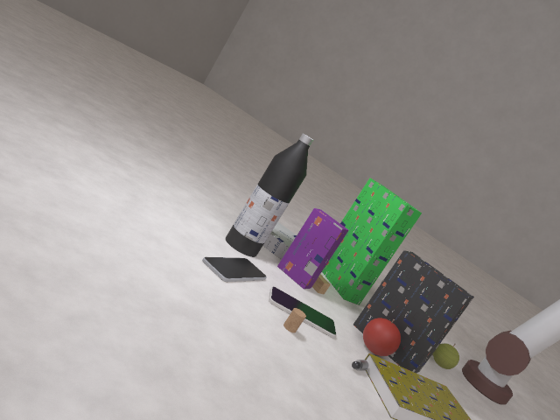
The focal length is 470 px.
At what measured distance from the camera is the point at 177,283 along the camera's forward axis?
2.639 ft

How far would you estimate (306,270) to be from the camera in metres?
1.12

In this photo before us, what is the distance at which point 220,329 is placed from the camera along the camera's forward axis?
2.451 feet

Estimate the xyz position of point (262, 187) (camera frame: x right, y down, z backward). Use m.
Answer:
(-0.041, -0.052, -1.088)

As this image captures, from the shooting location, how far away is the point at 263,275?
103.8 cm

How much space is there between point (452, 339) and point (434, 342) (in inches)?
21.12

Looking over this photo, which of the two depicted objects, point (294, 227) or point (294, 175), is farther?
point (294, 227)

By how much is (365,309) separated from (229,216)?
0.47 metres

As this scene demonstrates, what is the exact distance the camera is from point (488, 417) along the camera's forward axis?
1028 mm

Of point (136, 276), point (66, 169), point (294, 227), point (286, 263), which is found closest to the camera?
point (136, 276)

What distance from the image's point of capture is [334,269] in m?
1.29

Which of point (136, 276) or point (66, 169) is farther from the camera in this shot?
point (66, 169)

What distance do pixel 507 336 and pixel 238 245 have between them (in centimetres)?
70.2

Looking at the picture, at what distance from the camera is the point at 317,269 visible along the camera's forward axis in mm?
1114

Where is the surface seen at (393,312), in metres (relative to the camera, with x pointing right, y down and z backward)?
(0.253, 0.230, -1.038)

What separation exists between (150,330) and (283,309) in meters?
0.35

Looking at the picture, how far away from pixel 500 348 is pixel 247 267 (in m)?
0.67

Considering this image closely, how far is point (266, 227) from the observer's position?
110.2cm

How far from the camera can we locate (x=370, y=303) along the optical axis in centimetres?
107.0

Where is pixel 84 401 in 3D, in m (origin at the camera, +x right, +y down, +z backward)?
(-0.194, 0.190, -0.480)

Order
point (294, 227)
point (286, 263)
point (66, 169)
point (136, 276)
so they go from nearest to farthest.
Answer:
point (136, 276)
point (66, 169)
point (286, 263)
point (294, 227)

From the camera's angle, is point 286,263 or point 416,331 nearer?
point 416,331

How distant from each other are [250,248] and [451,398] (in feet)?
1.76
